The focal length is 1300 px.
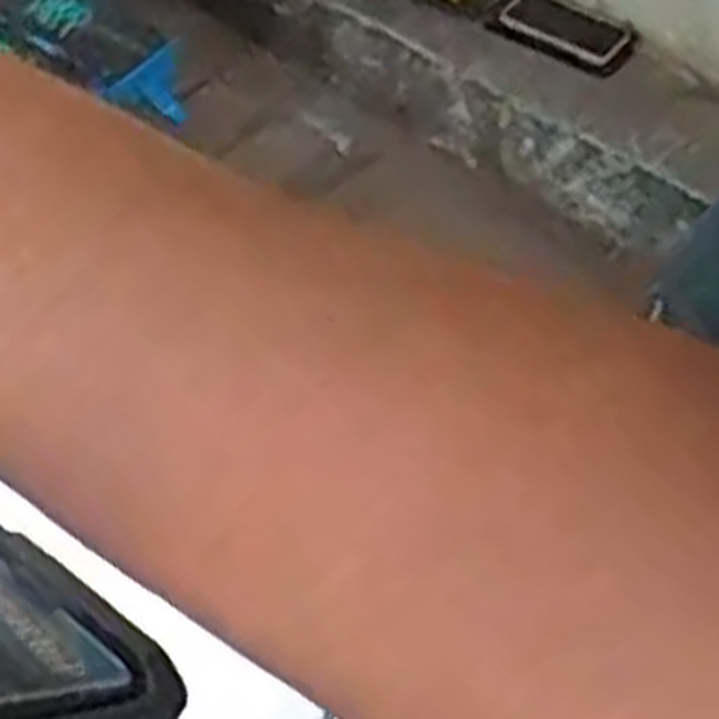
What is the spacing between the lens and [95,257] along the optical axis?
16.0 cm

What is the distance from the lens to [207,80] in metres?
1.730

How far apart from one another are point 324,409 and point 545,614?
3.9cm

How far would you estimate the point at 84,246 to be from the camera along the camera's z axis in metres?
0.160

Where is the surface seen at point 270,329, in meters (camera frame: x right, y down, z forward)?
(-0.011, -0.004, 0.167)

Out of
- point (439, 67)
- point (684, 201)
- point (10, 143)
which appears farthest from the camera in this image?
point (439, 67)

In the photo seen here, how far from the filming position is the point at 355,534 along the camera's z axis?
0.173m

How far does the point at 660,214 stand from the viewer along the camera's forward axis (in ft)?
4.892

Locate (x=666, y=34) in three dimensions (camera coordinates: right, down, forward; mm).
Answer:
(363, -385, 1548)

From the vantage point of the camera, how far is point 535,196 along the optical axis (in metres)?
1.558

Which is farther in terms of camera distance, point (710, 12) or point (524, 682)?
point (710, 12)

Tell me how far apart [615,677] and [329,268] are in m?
0.065

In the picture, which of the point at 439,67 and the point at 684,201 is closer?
the point at 684,201

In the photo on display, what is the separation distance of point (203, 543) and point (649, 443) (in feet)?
0.200

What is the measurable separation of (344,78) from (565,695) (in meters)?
1.567

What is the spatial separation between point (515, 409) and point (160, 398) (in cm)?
4.7

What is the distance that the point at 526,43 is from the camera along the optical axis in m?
1.630

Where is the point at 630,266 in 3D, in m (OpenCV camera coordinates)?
(0.304, -0.104, 1.472)

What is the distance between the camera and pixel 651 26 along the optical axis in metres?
1.557

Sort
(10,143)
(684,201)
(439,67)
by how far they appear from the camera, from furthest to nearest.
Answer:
(439,67), (684,201), (10,143)

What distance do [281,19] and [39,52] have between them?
16.65 inches

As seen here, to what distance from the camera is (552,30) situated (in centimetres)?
162.3

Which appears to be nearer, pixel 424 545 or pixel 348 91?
pixel 424 545
